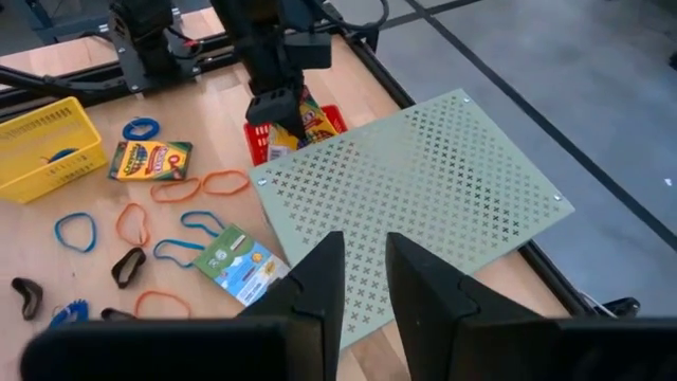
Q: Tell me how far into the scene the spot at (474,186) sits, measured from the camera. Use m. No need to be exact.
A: 0.40 m
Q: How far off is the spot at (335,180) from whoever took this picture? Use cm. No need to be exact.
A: 40 cm
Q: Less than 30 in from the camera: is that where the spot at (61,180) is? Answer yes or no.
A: Yes
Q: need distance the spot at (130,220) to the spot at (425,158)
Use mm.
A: 422 mm
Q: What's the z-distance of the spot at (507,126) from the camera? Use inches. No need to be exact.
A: 70 in
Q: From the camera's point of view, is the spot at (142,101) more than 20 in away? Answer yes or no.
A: Yes
